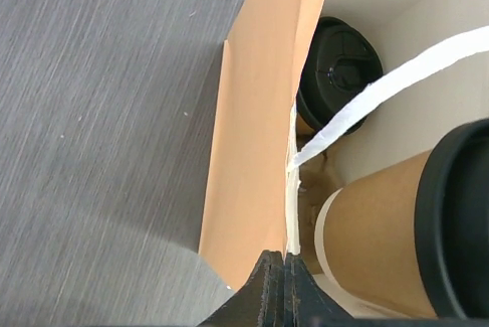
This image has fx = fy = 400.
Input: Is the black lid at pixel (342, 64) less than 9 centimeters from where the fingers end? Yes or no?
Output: no
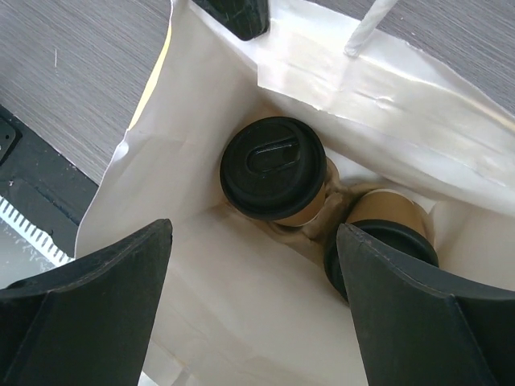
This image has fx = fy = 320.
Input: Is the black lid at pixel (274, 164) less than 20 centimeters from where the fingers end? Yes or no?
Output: yes
